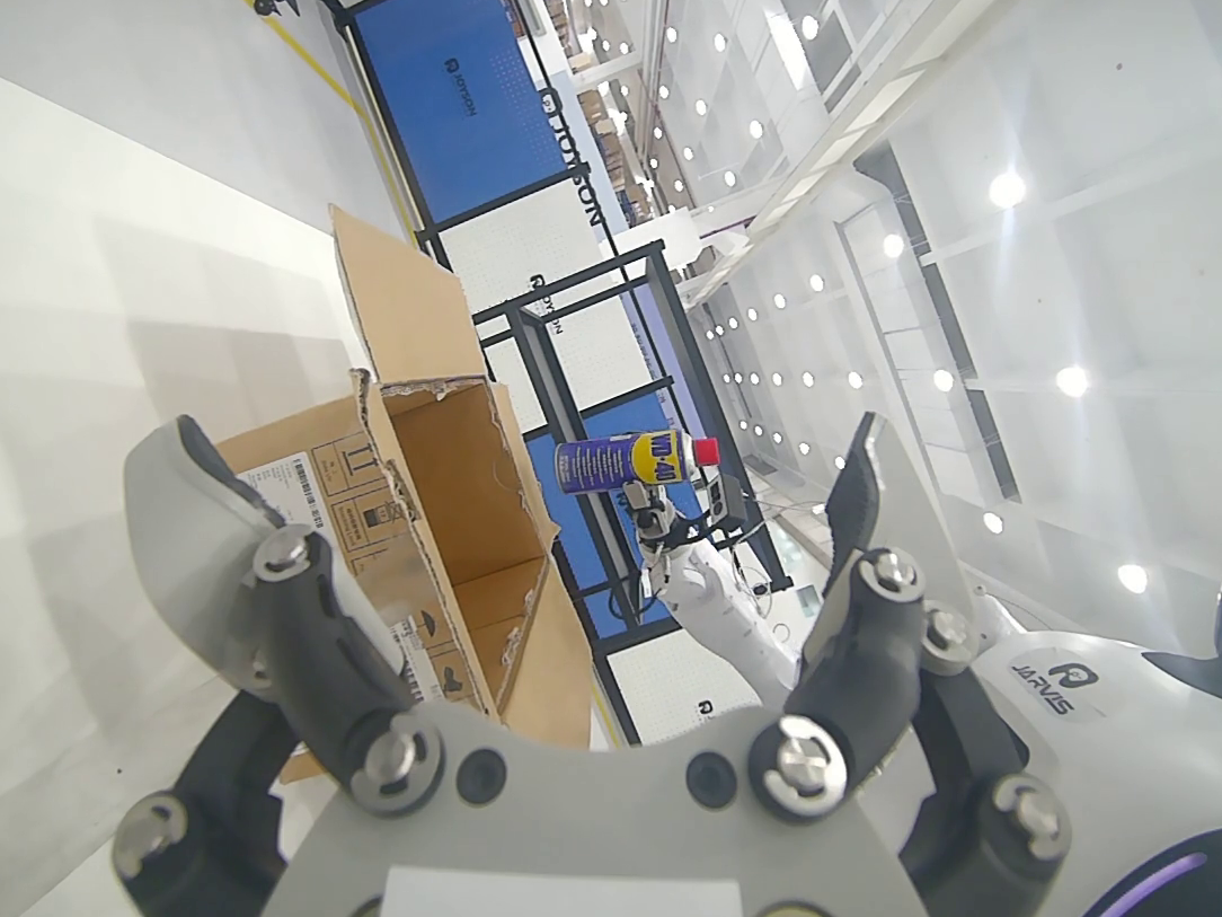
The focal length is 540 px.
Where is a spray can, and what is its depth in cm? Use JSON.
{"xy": [654, 459], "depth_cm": 63.6}
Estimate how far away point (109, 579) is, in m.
0.287
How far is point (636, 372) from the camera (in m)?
3.363
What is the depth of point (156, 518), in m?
0.082
